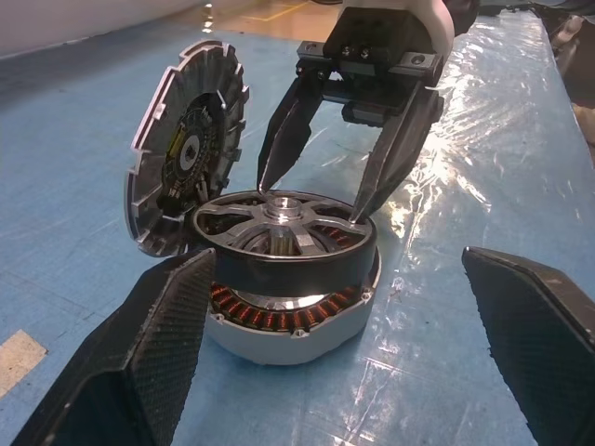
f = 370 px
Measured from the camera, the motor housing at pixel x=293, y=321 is 15.0 cm away.
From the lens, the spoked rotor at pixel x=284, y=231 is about 15.8 cm away.
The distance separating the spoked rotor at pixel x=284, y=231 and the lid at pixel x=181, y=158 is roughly 5.1 cm.
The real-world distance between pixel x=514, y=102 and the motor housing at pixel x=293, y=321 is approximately 40.2 cm.
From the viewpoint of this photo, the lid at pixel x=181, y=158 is 14.4 cm away.
